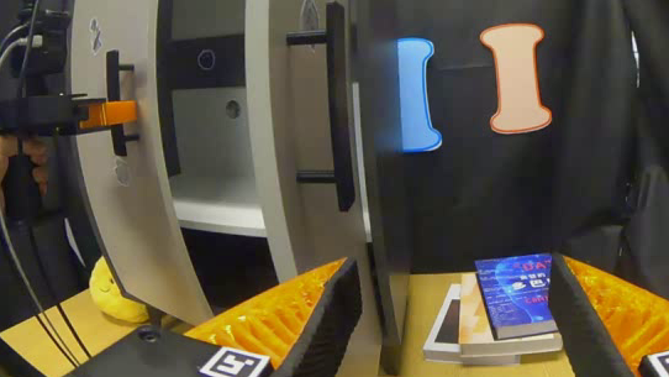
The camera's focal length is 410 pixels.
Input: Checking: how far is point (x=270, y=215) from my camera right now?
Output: 0.248 metres
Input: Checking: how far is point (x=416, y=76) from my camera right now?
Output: 0.857 metres
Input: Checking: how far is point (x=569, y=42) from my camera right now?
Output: 0.813 metres
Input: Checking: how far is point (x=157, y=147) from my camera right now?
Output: 0.313 metres
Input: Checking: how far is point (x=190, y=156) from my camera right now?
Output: 0.798 metres
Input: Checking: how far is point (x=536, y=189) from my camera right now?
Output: 0.954 metres
